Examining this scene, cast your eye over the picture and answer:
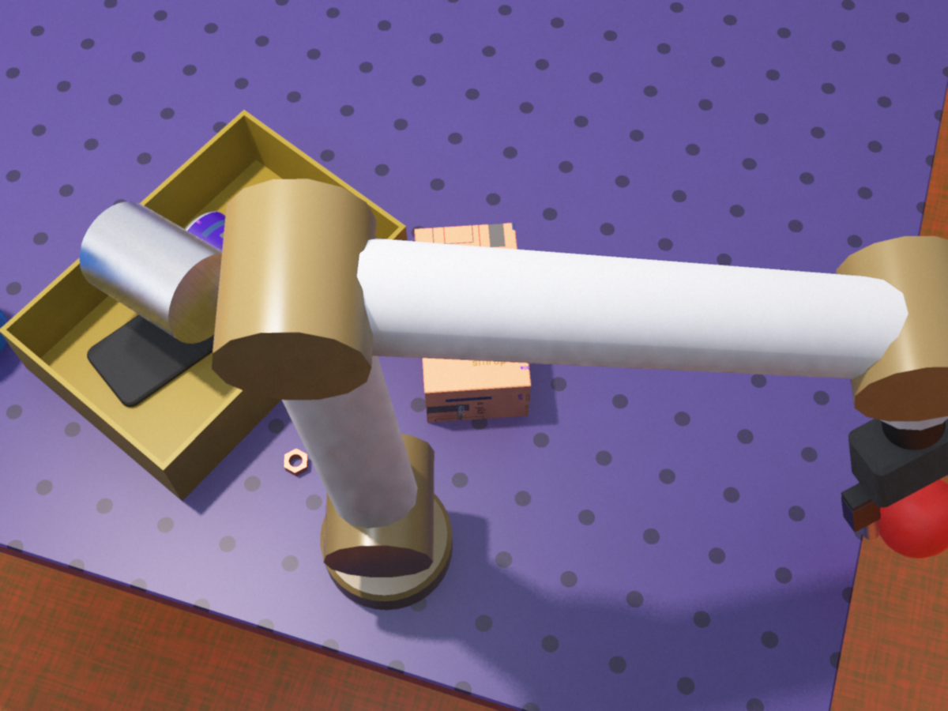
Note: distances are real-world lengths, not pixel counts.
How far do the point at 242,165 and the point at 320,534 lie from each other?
0.38 metres

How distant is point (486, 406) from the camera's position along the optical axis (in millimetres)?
1118

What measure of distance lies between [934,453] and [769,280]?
0.24 m

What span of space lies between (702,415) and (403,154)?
39.1cm

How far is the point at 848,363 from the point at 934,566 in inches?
42.29

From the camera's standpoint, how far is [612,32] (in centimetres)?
133.4

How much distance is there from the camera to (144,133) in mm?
1280

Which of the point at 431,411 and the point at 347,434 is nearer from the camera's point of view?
the point at 347,434

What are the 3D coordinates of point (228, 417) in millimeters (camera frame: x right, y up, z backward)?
(-206, -52, -1083)

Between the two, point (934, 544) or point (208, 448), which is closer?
point (934, 544)

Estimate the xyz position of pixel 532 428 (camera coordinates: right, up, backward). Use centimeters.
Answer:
(5.2, -6.5, -113.9)

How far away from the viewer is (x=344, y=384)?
68.7 cm

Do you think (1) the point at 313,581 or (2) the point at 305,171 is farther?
(2) the point at 305,171

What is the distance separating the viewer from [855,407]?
0.81 m

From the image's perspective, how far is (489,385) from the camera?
108.6cm

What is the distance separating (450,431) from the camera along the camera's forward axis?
44.78 inches

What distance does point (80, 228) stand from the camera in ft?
4.04
